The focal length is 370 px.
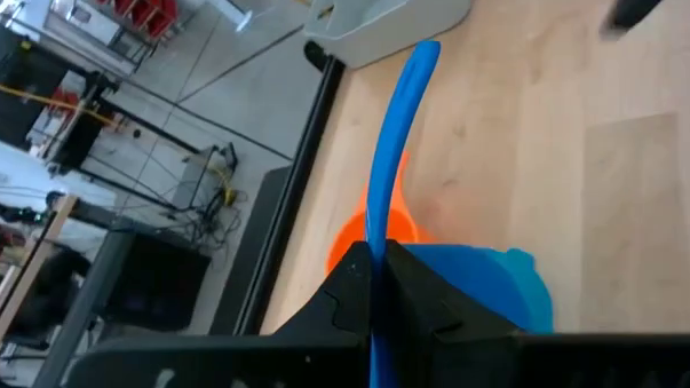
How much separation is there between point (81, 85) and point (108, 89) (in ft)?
0.540

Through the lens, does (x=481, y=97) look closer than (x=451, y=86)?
Yes

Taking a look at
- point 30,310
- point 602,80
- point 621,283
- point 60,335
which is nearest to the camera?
point 621,283

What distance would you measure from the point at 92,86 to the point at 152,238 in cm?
103.6

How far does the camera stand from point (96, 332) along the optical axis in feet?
7.665

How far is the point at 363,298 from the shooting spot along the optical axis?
69 millimetres

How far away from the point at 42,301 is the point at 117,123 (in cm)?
145.5

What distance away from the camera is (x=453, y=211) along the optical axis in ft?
0.978

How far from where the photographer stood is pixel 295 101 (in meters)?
2.597

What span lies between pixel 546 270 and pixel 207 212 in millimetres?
2711

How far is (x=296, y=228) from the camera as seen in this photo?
43.5 centimetres

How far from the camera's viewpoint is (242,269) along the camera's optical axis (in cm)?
208.5

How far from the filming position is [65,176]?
2456mm

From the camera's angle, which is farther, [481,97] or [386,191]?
[481,97]

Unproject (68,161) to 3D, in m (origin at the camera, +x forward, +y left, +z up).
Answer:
(2.323, 1.754, 0.203)

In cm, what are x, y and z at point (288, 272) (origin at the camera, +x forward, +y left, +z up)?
(40.8, 6.2, -8.7)

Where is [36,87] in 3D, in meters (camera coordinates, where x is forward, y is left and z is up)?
(2.209, 1.861, 0.641)

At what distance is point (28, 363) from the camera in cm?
259.1

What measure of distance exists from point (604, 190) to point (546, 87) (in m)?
0.102

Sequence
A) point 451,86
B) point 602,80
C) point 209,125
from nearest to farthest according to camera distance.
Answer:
point 602,80, point 451,86, point 209,125

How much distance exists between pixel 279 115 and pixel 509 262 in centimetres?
258.2

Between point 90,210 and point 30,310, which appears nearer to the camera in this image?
point 90,210

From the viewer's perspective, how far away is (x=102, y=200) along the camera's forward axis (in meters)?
2.667
